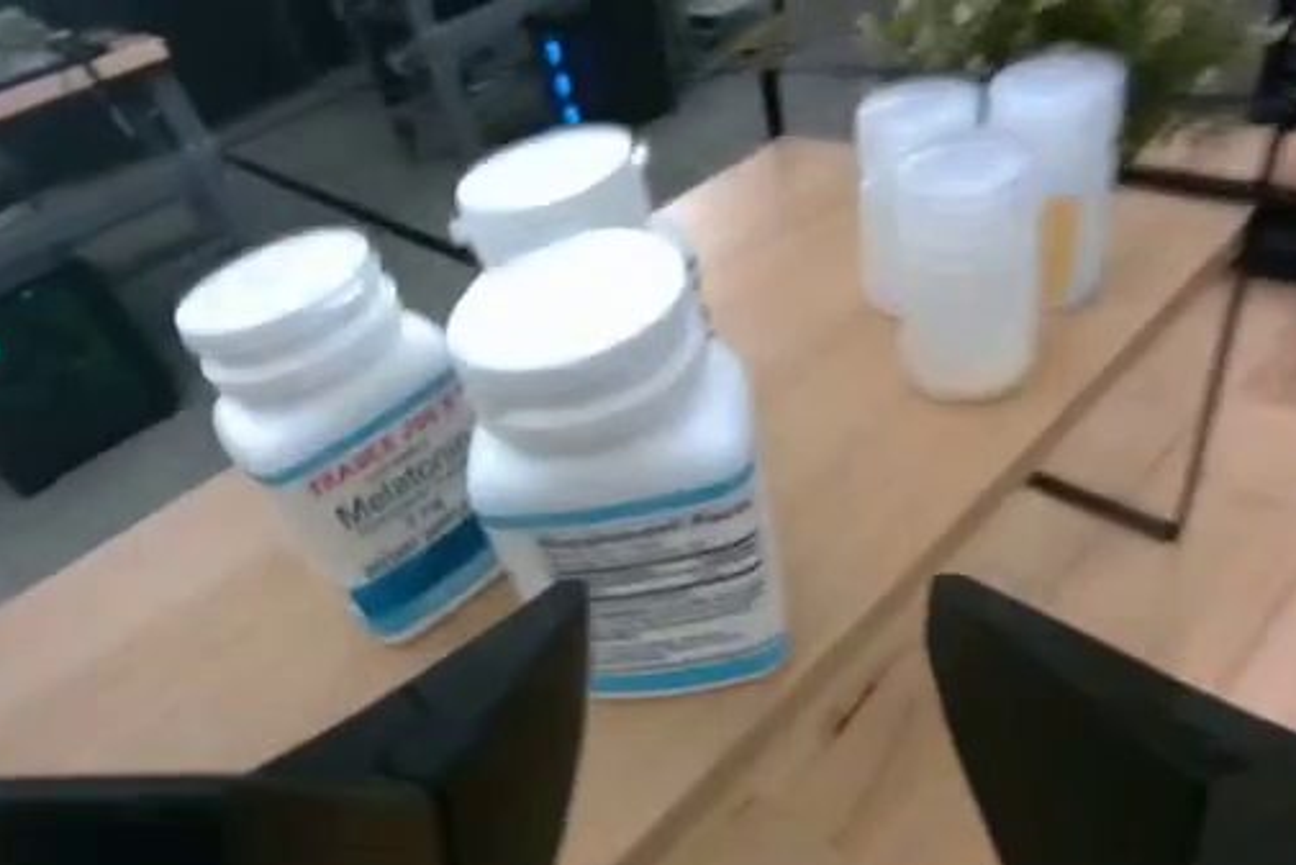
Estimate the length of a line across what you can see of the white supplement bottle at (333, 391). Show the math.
Physical size ≈ 8.8 cm
Opposite edges: (232, 264), (484, 581)
Size in pixels = √((484 - 232)² + (581 - 264)²) = 405 px
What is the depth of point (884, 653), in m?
0.342
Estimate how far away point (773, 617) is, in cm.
16.7
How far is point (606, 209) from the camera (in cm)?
17.3
